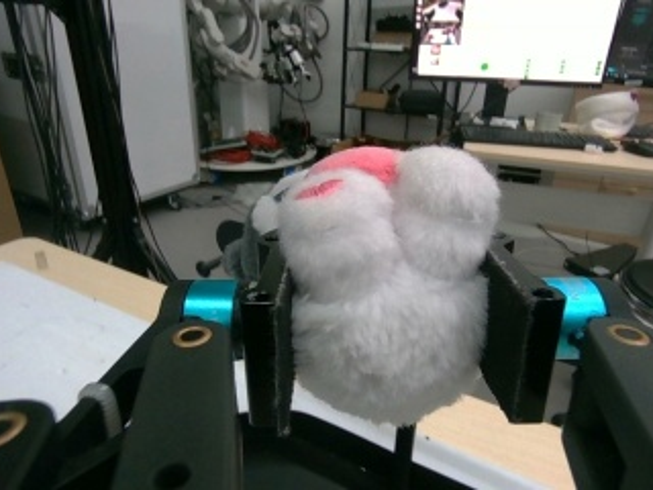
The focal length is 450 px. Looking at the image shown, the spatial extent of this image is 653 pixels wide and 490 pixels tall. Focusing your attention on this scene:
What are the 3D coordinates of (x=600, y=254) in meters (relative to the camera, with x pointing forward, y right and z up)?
(2.017, 1.270, -0.042)

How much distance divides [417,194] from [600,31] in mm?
1585

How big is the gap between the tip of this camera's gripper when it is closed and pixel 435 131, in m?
3.072

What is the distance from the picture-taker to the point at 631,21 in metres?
1.307

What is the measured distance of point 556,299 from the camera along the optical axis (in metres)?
0.073

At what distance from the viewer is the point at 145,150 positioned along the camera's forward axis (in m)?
2.315

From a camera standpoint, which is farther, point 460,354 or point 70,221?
point 70,221

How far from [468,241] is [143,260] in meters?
1.556

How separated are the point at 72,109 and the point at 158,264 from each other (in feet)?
2.678

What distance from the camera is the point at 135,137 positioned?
2.248 meters

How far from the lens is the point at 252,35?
2779 mm

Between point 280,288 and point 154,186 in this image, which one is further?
point 154,186

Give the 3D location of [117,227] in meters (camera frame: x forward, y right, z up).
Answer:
(1.429, -0.669, 0.056)

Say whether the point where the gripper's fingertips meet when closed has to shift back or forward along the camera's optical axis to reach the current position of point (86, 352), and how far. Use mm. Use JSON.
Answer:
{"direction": "forward", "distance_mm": 326}

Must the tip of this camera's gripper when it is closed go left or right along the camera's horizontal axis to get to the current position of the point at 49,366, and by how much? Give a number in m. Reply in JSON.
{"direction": "left", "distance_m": 0.270}

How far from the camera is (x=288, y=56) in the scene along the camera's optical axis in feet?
9.483

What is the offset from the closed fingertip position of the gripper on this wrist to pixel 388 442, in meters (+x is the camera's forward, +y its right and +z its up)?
(0.234, 0.038, -0.148)

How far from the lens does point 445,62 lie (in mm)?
1483

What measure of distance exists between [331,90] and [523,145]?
2.323 meters

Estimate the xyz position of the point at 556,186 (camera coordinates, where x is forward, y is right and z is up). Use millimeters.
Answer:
(1699, 892, 226)

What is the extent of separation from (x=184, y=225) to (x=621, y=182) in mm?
1964

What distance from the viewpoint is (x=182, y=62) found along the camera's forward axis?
91.99 inches

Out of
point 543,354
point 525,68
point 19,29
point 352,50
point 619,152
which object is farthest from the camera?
point 352,50

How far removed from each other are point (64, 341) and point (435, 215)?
18.62 inches

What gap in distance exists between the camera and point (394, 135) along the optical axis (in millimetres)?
3183

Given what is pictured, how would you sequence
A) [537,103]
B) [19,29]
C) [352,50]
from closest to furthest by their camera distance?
1. [19,29]
2. [537,103]
3. [352,50]

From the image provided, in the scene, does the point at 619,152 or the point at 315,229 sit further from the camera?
the point at 619,152
